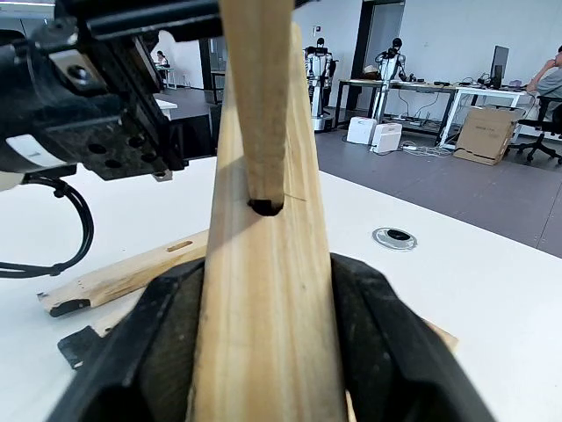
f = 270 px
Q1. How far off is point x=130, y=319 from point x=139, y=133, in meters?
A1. roughly 0.093 meters

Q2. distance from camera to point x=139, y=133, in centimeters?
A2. roughly 12.0 centimeters

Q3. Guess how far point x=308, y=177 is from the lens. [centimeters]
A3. roughly 10.4 centimeters

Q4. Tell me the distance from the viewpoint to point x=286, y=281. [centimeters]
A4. roughly 8.2 centimeters

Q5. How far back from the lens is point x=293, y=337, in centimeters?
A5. roughly 7.4 centimeters

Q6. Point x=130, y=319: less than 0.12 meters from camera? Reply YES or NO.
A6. YES

